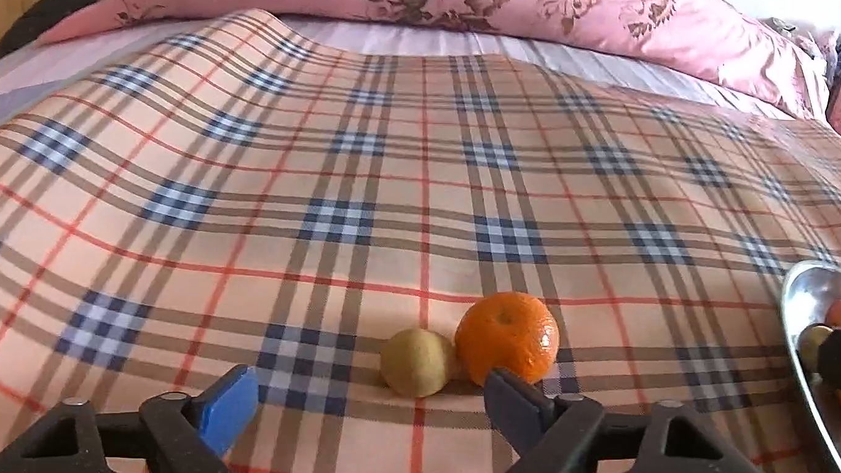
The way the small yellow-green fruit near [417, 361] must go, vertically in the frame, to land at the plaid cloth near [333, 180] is up.
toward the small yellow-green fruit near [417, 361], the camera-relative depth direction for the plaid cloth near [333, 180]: closer
